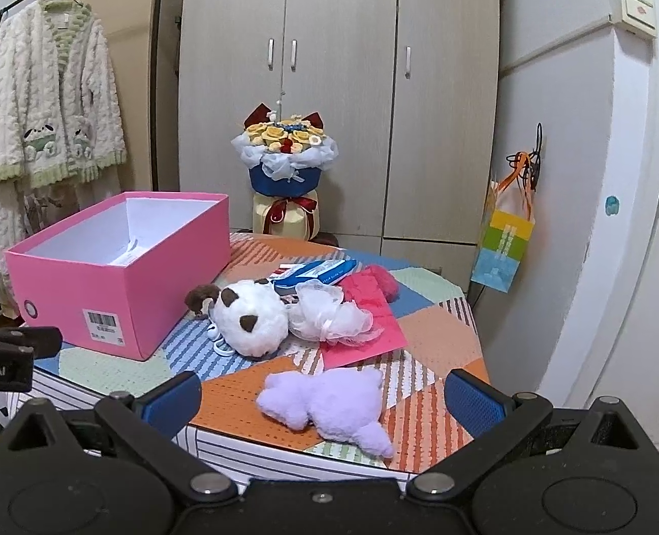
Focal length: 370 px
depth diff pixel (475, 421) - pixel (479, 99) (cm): -100.0
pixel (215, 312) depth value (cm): 39.0
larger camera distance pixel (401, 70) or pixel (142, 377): pixel (401, 70)
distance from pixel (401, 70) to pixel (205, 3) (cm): 69.4
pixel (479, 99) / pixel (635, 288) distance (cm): 79.6
